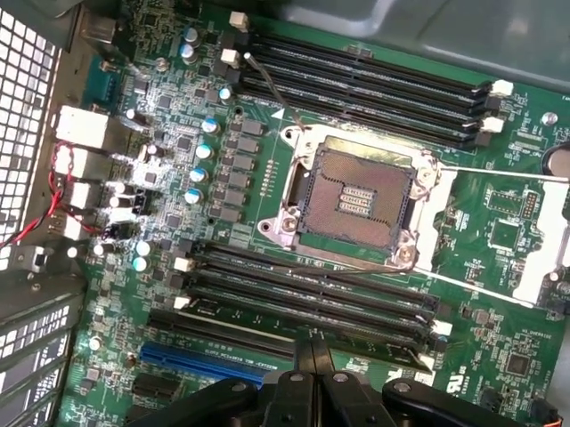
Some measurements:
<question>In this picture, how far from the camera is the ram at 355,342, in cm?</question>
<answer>19.9 cm</answer>
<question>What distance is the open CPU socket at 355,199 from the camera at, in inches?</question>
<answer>8.2 in</answer>
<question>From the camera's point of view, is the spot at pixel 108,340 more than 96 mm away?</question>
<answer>yes</answer>
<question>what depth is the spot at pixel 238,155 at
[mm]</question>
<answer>201 mm</answer>
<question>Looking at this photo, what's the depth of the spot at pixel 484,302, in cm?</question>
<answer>21.0 cm</answer>
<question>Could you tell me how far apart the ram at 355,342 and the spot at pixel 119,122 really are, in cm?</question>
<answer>18.0 cm</answer>
